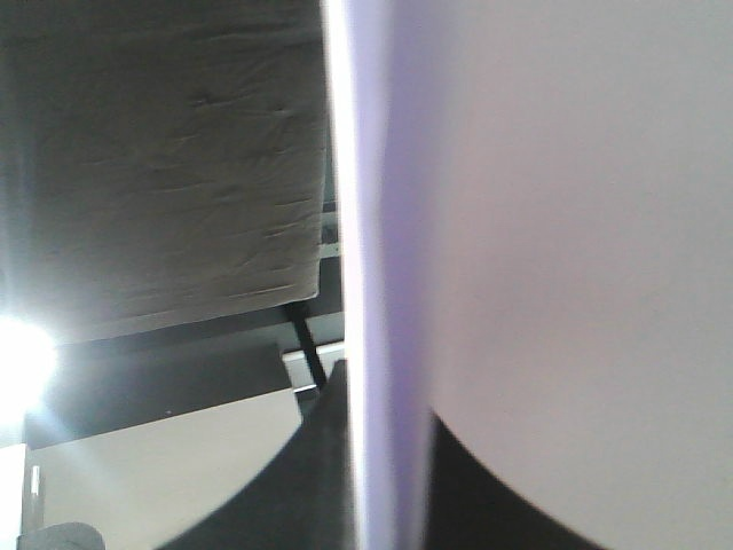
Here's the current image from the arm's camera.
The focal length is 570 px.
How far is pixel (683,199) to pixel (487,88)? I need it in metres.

0.071 m

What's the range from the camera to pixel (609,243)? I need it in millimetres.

186 mm

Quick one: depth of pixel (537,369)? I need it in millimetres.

188 mm

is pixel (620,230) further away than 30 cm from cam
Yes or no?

no

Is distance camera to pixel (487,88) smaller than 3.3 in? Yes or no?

no

